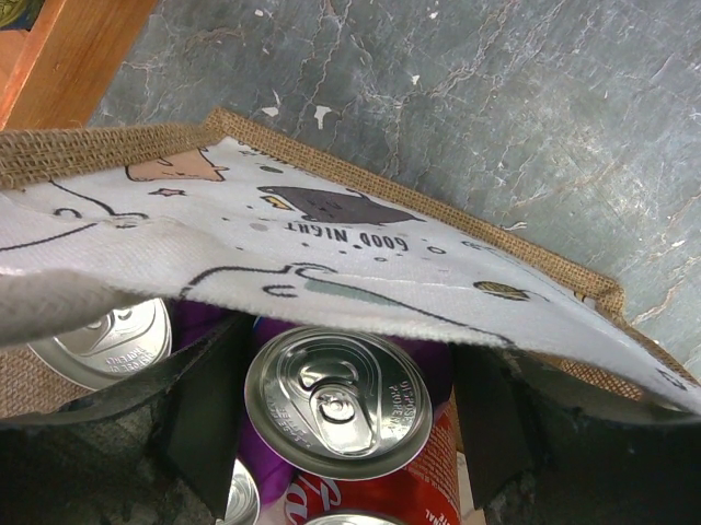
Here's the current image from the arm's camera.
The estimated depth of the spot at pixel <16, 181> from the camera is 9.2 centimeters.
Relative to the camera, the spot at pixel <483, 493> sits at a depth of 10.2 centimeters.
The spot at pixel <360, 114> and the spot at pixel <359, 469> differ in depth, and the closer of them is the spot at pixel <359, 469>.
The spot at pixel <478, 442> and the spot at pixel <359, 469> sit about 3.8 centimeters from each other.
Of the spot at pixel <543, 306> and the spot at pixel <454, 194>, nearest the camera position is the spot at pixel <543, 306>.
